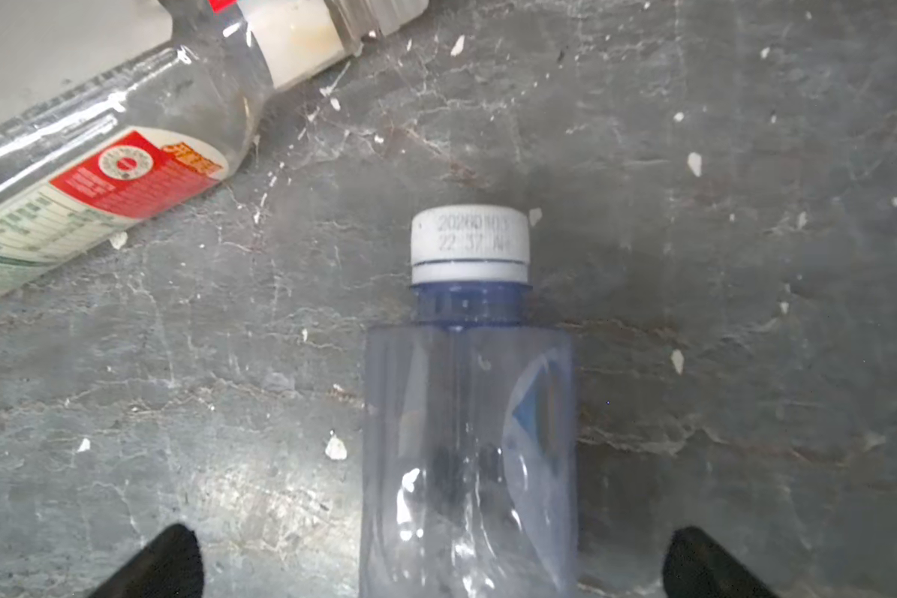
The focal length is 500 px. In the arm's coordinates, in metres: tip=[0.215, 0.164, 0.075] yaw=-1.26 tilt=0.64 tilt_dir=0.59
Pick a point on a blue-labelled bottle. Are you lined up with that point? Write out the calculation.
Blue-labelled bottle: pixel (469, 440)
Where the gripper would land if lowered vertically: (444, 517)
Error right in the picture ≈ 0.006 m
Error up in the picture ≈ 0.016 m
Picture right, in the arm's axes = (cos(yaw), sin(yaw)) = (cos(-1.26), sin(-1.26)) = (0.306, -0.952)
Picture up, in the arm's axes = (-sin(yaw), cos(yaw)) = (0.952, 0.306)
Move = error right × picture right + error up × picture up = 0.006 × (0.306, -0.952) + 0.016 × (0.952, 0.306) = (0.017, -0.001) m
Target = tip + move = (0.215, 0.164) + (0.017, -0.001) = (0.232, 0.163) m
Length of the move = √(0.017² + (-0.001)²) = 0.017 m
Lined up (within 0.02 m)? 0.017 < 0.02, so yes
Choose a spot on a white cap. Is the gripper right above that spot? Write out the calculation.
White cap: pixel (469, 239)
Where the gripper would land if lowered vertically: (444, 517)
Error right in the picture ≈ 0.006 m
Error up in the picture ≈ 0.059 m
Picture right, in the arm's axes = (cos(yaw), sin(yaw)) = (cos(-1.26), sin(-1.26)) = (0.306, -0.952)
Picture up, in the arm's axes = (-sin(yaw), cos(yaw)) = (0.952, 0.306)
Move = error right × picture right + error up × picture up = 0.006 × (0.306, -0.952) + 0.059 × (0.952, 0.306) = (0.058, 0.012) m
Target = tip + move = (0.215, 0.164) + (0.058, 0.012) = (0.273, 0.176) m
Length of the move = √(0.058² + 0.012²) = 0.059 m
Lined up (within 0.02 m)? 0.059 ≥ 0.02, so no
